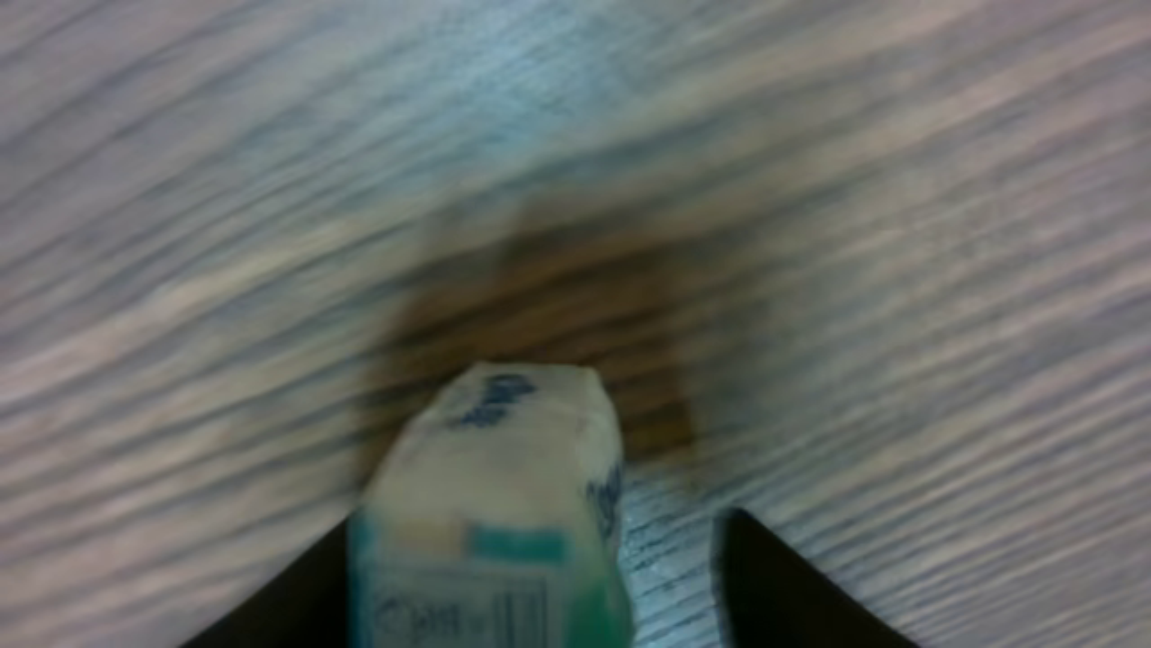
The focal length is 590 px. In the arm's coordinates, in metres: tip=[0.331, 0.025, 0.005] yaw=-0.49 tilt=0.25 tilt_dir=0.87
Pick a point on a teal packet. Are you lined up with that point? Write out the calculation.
Teal packet: at (486, 521)
Spot straight below the gripper: (565, 499)
Error right in the picture ≈ -0.009 m
Error up in the picture ≈ 0.021 m (as if seen from straight overhead; perspective puts the point's pixel below the landing spot)
Picture right, in the arm's axes = (cos(yaw), sin(yaw)) = (cos(-0.49), sin(-0.49)) = (0.882, -0.471)
Picture up, in the arm's axes = (-sin(yaw), cos(yaw)) = (0.471, 0.882)
Move = error right · picture right + error up · picture up = -0.009 · (0.882, -0.471) + 0.021 · (0.471, 0.882) = (0.002, 0.023) m
Target = tip + move = (0.331, 0.025) + (0.002, 0.023) = (0.333, 0.048) m
Distance to move = √(0.002² + 0.023²) = 0.023 m
Lined up (within 0.02 m)? 0.023 ≥ 0.02, so no
